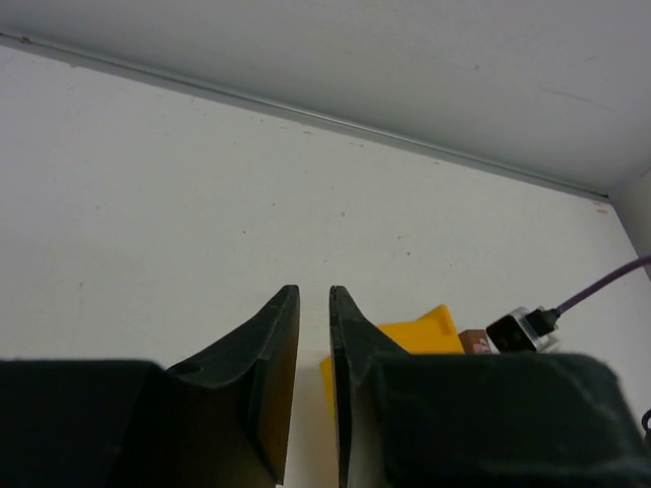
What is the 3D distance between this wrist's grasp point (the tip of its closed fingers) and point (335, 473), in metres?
0.296

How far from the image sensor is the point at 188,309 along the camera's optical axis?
40.4cm

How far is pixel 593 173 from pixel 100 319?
0.926 metres

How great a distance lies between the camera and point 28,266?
0.374 metres

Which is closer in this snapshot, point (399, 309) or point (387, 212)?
point (399, 309)

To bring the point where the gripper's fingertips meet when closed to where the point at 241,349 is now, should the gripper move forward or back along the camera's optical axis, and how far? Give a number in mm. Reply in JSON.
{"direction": "back", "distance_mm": 64}

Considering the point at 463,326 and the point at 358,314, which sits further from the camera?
the point at 463,326

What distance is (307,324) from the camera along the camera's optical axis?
440 millimetres

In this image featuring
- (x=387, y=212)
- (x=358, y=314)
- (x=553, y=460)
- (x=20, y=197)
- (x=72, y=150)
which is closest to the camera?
(x=553, y=460)

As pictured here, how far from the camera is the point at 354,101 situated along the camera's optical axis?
656 millimetres

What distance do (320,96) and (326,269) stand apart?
318mm

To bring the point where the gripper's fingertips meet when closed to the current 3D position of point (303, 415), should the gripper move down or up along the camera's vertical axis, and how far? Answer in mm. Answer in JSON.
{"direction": "down", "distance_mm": 147}

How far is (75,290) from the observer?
0.377 meters

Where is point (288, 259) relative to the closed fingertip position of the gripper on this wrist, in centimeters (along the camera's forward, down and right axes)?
(32.5, -0.4, -4.1)

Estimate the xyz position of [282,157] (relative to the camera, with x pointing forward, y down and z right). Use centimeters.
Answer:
(55.7, -13.0, -6.4)

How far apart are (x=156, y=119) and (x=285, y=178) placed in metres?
0.184

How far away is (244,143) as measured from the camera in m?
0.546

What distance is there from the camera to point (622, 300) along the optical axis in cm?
65.2

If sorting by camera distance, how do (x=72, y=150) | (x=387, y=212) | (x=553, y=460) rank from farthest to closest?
(x=387, y=212) → (x=72, y=150) → (x=553, y=460)

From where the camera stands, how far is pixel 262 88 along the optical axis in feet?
2.063

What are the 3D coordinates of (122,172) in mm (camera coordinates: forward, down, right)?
(460, -90, -240)

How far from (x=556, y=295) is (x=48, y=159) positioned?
70.1 centimetres

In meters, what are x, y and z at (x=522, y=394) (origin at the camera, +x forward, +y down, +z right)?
(0.031, 0.012, 0.016)

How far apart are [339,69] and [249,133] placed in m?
0.178

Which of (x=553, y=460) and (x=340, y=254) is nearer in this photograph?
(x=553, y=460)

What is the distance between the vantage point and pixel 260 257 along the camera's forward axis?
46.3 centimetres

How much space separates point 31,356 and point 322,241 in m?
0.317
